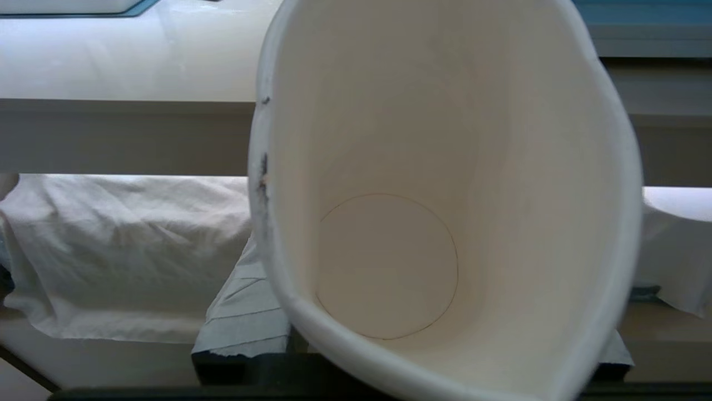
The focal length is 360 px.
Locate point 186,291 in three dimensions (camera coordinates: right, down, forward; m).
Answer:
(-0.337, 0.177, 0.707)

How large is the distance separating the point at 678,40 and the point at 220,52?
561 millimetres

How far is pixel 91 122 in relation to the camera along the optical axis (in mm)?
387

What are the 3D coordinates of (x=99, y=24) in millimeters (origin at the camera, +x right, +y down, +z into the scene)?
(-396, -271, 553)

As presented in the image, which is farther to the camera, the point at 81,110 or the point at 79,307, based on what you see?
the point at 79,307

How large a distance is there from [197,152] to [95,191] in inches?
17.37

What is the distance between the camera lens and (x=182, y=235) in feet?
2.21

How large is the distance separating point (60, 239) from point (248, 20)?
54.5 cm

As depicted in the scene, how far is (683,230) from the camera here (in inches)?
24.17

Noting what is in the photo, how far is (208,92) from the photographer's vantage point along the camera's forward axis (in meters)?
0.38

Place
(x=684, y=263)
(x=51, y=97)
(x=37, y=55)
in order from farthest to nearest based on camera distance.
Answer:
(x=684, y=263) → (x=37, y=55) → (x=51, y=97)

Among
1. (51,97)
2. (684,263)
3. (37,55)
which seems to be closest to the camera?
(51,97)

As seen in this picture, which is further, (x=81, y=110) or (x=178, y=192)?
(x=178, y=192)

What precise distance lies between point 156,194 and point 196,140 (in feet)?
1.23

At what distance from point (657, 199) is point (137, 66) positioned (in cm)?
82.4

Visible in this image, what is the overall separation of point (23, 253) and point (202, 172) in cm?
53.3

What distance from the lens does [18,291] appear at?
714 mm

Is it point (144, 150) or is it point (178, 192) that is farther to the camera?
point (178, 192)

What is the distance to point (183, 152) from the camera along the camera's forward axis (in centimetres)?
41.6

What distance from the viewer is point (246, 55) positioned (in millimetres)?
460

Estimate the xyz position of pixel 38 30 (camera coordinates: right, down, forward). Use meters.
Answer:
(-0.466, -0.248, 0.526)

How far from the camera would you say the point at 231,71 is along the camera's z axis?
0.42 metres

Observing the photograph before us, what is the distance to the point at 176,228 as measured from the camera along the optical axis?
675 mm
